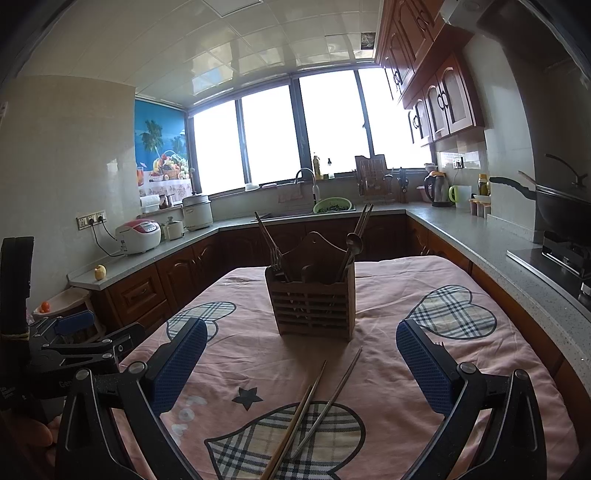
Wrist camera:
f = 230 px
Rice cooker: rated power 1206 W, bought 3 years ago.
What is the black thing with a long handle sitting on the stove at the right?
A wok
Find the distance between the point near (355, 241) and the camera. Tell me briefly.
Close to 0.35 m.
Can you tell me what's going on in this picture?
A gripper with two dark blue pads reaches over a pink patterned cloth holding a utensil basket and chopsticks, in a kitchen with wooden cabinets and a wide window.
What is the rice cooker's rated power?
1206 W
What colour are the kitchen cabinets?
They are reddish brown.
